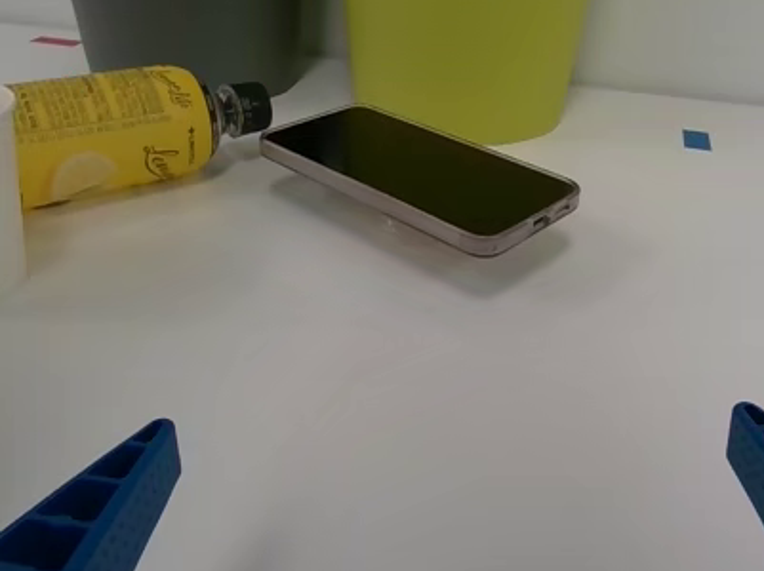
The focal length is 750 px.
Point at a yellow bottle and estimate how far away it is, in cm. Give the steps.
Location: (115, 136)
Edges: (134, 69), (150, 186)
Span in pixels = √((150 - 134)² + (186 - 69)²) = 118 px
True span ≈ 6.4 cm
Depth = focal length · true span / span in pixels = 750 · 6.4 / 118 = 40.7 cm
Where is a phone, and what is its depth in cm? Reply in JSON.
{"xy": [422, 174], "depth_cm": 37.0}
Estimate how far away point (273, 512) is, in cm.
23.2
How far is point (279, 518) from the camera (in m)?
0.230
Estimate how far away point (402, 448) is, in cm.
25.9
